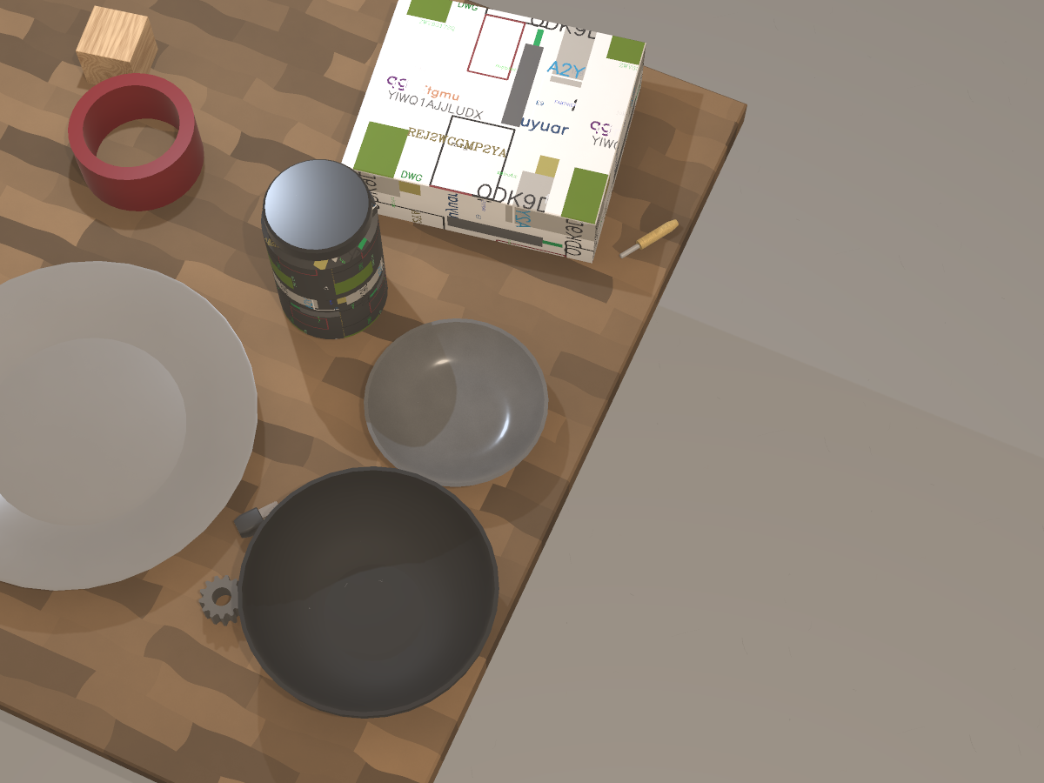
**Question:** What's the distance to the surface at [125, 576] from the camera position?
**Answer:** 1.27m

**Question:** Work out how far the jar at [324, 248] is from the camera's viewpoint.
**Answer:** 1.25m

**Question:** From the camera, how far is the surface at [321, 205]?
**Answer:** 1.26m

